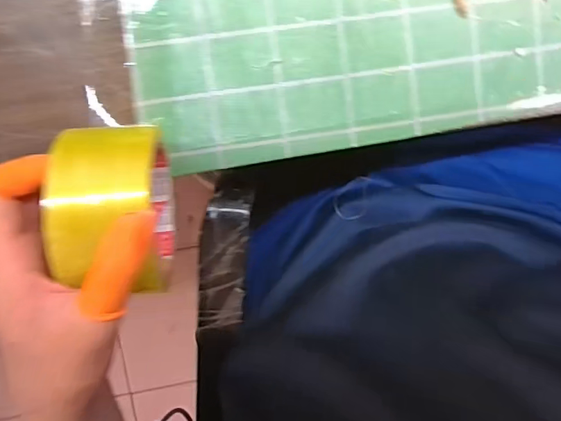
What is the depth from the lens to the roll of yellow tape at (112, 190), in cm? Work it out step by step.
Opposite edges: (133, 125), (134, 292)
Real size across the line of sight ≈ 9.8 cm
Size in the image = sqrt((134 - 133)^2 + (292 - 125)^2) = 167 px
Focal length ≈ 470 px
Depth = focal length * real size / size in the image = 470 * 9.8 / 167 = 27.6 cm
